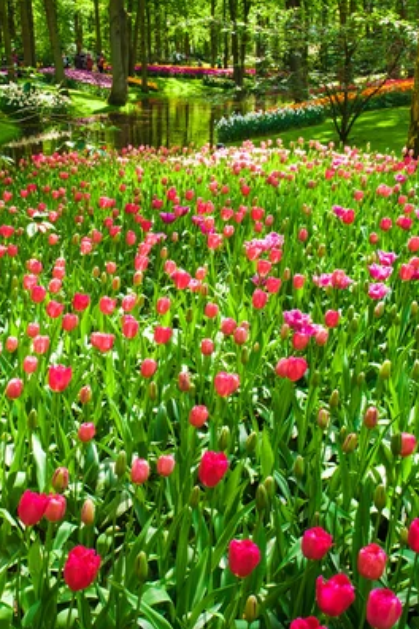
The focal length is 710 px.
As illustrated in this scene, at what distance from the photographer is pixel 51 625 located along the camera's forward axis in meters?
1.65

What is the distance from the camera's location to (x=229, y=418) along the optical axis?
104 inches

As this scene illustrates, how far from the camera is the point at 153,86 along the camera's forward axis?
38.0 m

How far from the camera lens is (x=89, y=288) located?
13.5 ft

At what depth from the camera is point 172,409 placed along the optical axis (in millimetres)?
2896

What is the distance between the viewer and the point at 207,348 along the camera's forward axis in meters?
2.69

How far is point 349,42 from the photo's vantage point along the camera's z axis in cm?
1185

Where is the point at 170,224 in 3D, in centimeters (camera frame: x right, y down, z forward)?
(-29, -67, 535)

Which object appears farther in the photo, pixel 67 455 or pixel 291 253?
pixel 291 253

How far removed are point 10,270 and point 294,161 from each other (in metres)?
4.66

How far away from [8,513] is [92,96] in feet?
95.9

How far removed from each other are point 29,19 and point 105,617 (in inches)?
1112

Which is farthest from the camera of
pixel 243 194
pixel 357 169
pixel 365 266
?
pixel 357 169

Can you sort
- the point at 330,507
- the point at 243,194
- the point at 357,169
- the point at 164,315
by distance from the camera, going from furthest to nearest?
the point at 357,169 > the point at 243,194 > the point at 164,315 > the point at 330,507

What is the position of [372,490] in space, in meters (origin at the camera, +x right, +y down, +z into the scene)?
(0.49, 0.52, 2.14)

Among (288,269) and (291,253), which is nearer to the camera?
(288,269)

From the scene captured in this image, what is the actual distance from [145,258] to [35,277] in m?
0.54

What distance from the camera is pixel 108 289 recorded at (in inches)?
155

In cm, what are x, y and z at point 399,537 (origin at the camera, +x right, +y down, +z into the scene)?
(56, 66, 212)

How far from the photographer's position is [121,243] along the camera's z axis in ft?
16.4

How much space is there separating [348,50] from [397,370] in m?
10.1

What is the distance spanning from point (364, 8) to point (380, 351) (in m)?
10.6

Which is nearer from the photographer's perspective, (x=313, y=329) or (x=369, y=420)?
(x=369, y=420)
